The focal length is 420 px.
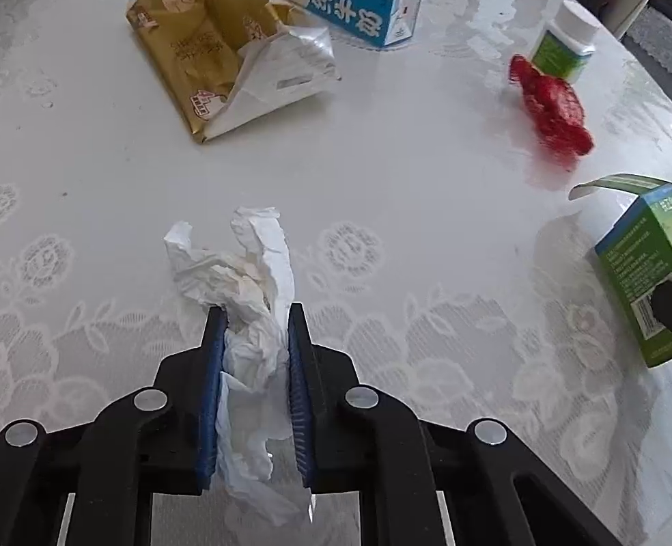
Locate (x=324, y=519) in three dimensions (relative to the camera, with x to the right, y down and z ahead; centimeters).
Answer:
(0.0, 8.4, 12.7)

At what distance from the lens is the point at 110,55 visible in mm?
223

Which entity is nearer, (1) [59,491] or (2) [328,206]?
(1) [59,491]

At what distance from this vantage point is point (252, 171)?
19.2 cm

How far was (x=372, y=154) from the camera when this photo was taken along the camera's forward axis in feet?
0.693

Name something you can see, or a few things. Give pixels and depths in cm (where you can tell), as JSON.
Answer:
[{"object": "box", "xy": [663, 275]}, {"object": "crumpled white tissue", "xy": [240, 277], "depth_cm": 12.6}, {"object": "gold snack bag", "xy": [208, 32], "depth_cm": 22.0}]

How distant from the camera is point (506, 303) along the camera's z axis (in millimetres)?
181

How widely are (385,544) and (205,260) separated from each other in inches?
3.93

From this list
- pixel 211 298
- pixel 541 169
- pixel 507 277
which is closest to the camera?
pixel 211 298

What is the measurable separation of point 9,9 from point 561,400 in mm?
511

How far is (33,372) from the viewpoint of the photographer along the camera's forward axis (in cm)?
12.7

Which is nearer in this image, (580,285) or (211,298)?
(211,298)

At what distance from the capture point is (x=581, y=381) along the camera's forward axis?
0.169 metres

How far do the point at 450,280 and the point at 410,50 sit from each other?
0.185 metres

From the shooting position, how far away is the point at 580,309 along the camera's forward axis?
0.187 meters

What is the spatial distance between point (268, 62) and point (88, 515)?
0.575 feet

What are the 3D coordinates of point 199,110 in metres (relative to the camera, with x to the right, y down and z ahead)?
(-0.069, -0.084, 0.196)

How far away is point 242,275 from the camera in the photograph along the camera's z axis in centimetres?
12.7
